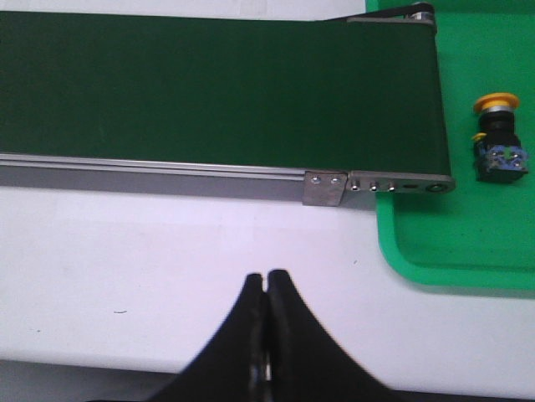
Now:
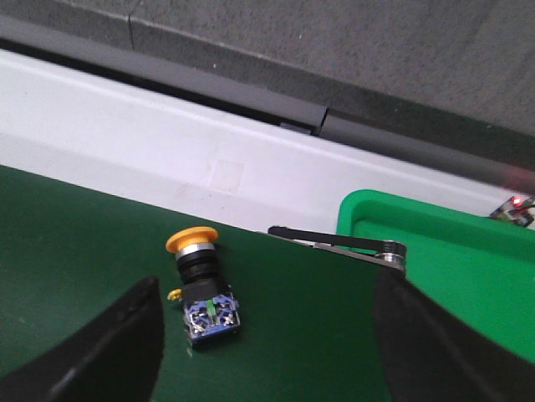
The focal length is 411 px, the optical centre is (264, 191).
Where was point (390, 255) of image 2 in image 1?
[420, 13]
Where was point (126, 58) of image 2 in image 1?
out of view
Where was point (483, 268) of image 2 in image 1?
[514, 27]
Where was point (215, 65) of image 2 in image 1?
out of view
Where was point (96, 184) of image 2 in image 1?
hidden
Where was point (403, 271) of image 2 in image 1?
[433, 25]
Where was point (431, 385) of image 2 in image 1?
on the gripper
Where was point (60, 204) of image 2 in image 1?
[120, 29]
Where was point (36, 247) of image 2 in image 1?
[112, 63]
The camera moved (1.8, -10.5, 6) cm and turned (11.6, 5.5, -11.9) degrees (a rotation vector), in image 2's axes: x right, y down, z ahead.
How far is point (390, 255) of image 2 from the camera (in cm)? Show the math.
Match in image 1: (420, 13)
Lens distortion: small
With the camera's turn undone = (420, 13) rotated by (-11.6, -5.5, 11.9) degrees = (391, 137)
Shift in y = 137 - 255 = -118 px
Pixels from centre = 137 - 191 = -54 px
Depth = (focal length * move down - pixels from centre * move ahead) / shift = (411 * (-10.5) - (-54) * 6) / (-118) = (-4315.5 - (-324)) / (-118) = -3991.5 / (-118) = 33.8 cm
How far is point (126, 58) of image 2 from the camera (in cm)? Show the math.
Match in image 1: out of view, so can't triangulate
Depth: about 45.3 cm
